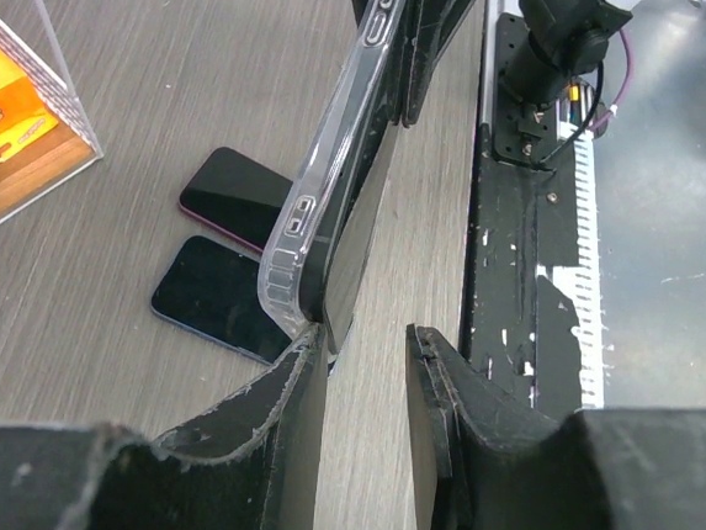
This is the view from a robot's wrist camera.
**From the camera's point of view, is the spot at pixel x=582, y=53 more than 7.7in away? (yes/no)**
Yes.

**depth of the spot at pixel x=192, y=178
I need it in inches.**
17.9in.

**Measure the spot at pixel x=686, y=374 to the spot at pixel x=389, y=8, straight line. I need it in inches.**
18.6in.

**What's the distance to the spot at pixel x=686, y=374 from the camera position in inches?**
18.9in.

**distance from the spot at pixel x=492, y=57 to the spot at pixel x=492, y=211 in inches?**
7.4in.

